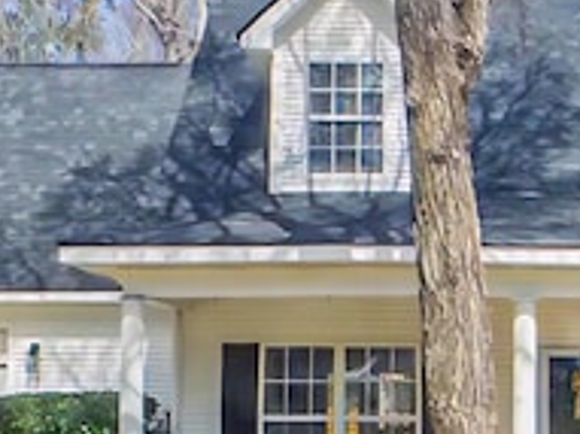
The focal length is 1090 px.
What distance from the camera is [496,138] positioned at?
11380 mm

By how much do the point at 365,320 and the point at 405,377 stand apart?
2.46 feet

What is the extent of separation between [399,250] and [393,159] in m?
2.24

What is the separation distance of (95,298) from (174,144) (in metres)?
2.09

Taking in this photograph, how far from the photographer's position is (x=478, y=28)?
24.4 feet

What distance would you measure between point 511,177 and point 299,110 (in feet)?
7.53

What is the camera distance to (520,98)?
470 inches

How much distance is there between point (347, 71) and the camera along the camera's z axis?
1149 cm

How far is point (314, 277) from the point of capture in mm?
9659

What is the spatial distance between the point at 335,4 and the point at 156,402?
4.54 meters

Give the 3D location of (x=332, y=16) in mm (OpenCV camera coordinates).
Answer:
(466, -2054, 11550)

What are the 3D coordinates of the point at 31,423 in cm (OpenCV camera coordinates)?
(-258, 209, 1106)

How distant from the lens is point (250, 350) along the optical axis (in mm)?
11730

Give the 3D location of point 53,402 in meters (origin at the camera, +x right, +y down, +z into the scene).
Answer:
(-2.43, 1.93, 11.34)

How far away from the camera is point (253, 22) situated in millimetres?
11322

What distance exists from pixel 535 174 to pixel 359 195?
1.77 meters

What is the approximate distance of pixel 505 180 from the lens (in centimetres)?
1071

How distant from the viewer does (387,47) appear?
11446 mm
